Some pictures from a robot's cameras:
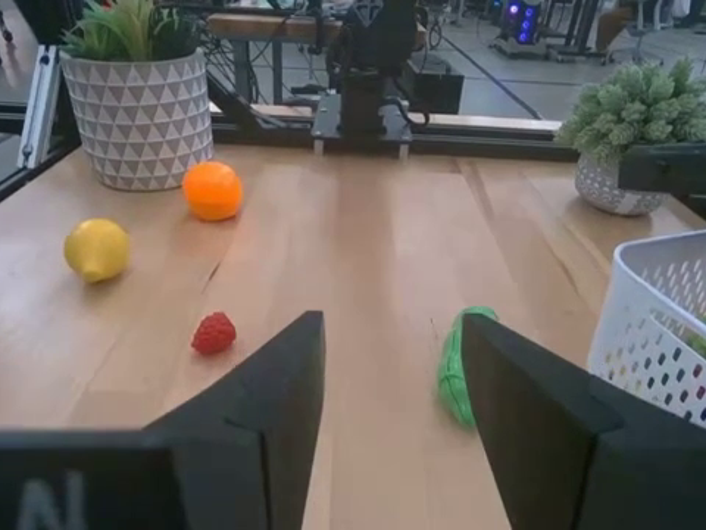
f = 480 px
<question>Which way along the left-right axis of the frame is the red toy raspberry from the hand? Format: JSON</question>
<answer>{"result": "left"}</answer>
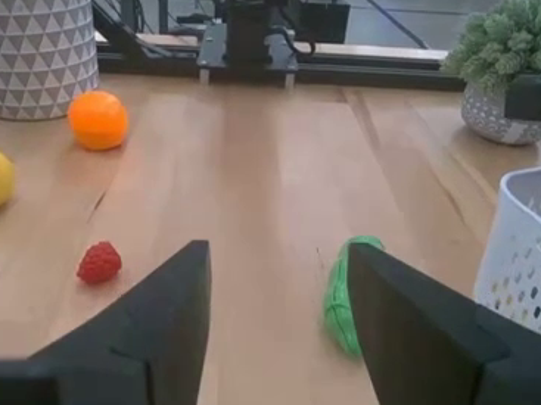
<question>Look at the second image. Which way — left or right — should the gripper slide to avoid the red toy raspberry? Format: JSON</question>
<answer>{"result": "right"}</answer>
